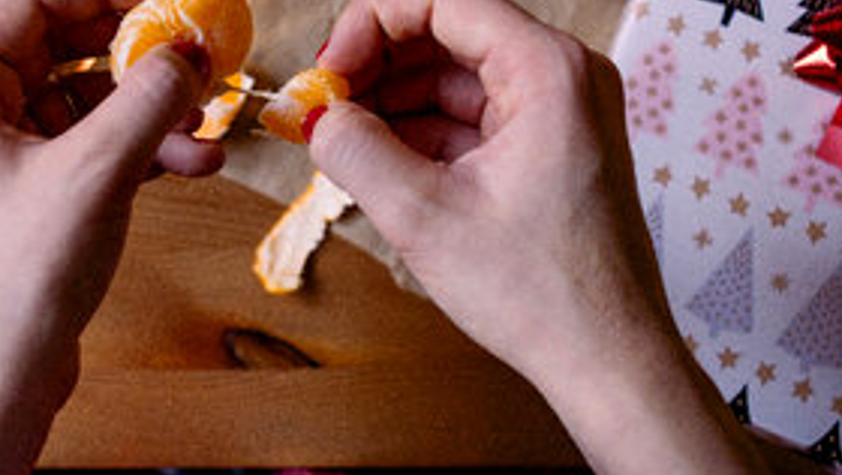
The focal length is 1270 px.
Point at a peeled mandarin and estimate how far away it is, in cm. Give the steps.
Position in the image: (187, 22)
Edges: (115, 34), (251, 16)
Span in the image = √((251 - 115)² + (34 - 16)²) = 137 px
Physical span ≈ 4.5 cm
Depth = focal length × physical span / span in the image = 1270 × 4.5 / 137 = 41.7 cm
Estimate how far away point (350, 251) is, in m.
0.506
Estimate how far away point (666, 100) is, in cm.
48.9
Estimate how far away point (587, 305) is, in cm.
39.0
